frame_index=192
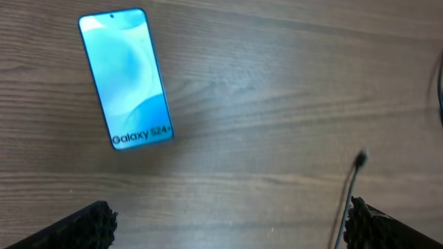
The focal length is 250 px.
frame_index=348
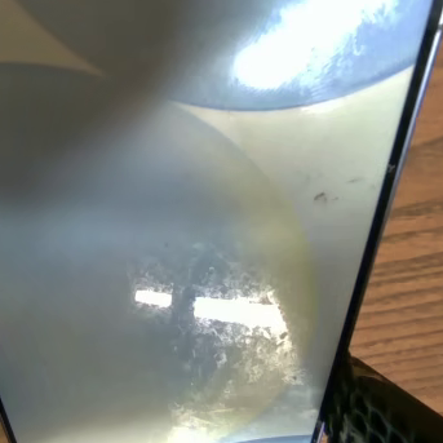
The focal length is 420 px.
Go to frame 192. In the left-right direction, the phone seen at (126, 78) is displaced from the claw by 13cm to the left.
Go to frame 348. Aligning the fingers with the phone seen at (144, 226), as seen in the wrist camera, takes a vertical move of 4cm up.
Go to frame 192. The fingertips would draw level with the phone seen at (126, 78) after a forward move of 21cm.
